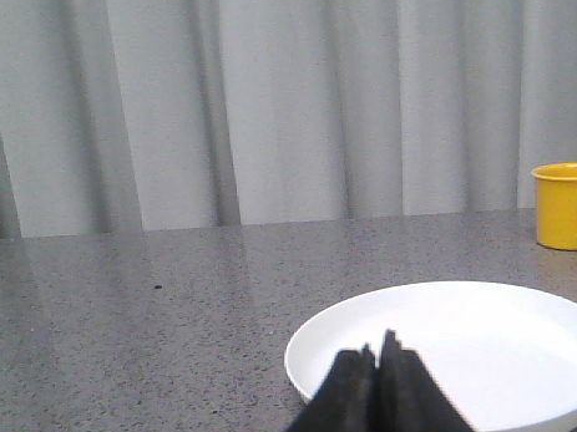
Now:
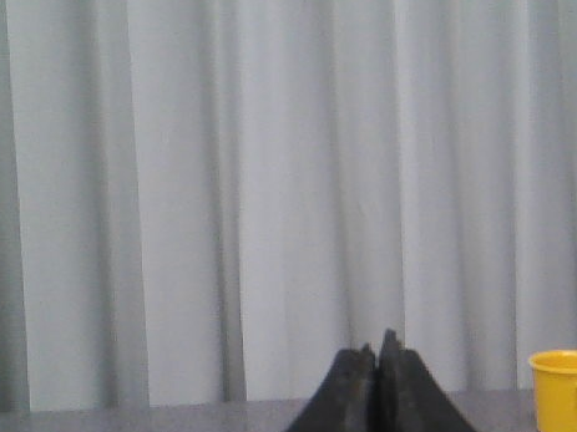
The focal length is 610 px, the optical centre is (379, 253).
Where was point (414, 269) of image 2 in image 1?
[412, 83]
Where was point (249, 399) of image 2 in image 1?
[244, 221]
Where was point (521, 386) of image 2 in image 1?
[522, 205]
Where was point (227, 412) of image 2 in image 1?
[222, 234]
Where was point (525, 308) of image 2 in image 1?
[529, 123]
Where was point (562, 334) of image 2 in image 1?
[567, 151]
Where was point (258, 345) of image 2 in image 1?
[250, 167]
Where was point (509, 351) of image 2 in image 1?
[510, 171]
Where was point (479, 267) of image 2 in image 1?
[482, 80]
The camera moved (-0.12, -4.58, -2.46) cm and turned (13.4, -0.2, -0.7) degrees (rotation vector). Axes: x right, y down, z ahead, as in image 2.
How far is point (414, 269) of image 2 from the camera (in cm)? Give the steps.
In image 1: (412, 83)
Lens distortion: small
Without the rotation = (412, 83) rotated by (-13.4, 0.2, 0.7) degrees = (414, 230)
Parallax in y = 230 - 269 = -39 px
Pixels from centre = 230 - 253 = -23 px
Depth = (focal length · move down - pixels from centre · move ahead) / parallax = (610 · (-4.58) - (-23) · (-2.46)) / (-39) = (-2793.8 - 56.58) / (-39) = -2850.38 / (-39) = 73.1 cm
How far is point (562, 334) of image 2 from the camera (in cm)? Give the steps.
In image 1: (567, 151)
Lens distortion: small
Without the rotation = (567, 151) rotated by (-13.4, 0.2, 0.7) degrees = (568, 297)
Parallax in y = 297 - 334 = -37 px
Pixels from centre = 297 - 253 = 44 px
Depth = (focal length · move down - pixels from centre · move ahead) / parallax = (610 · (-4.58) - 44 · (-2.46)) / (-37) = (-2793.8 - (-108.24)) / (-37) = -2685.56 / (-37) = 72.6 cm
